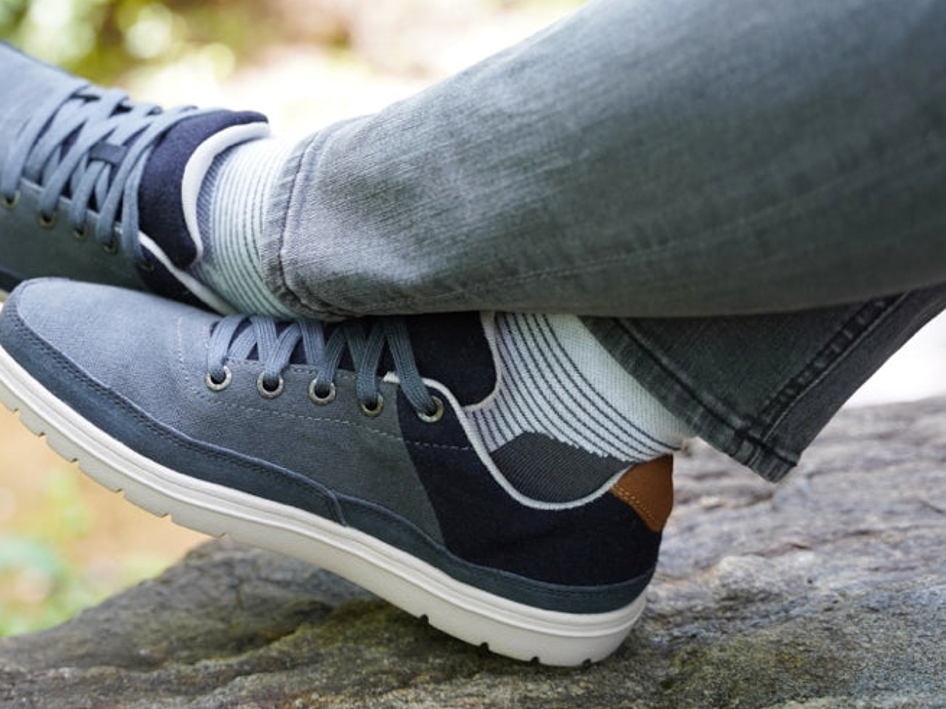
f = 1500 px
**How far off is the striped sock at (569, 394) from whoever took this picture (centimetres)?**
Approximately 57.1 cm.

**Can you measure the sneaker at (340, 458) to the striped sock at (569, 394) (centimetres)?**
Approximately 9.8 cm.

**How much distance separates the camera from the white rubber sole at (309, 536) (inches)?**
Approximately 24.6 in.

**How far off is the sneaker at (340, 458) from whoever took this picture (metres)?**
Approximately 0.608 m.

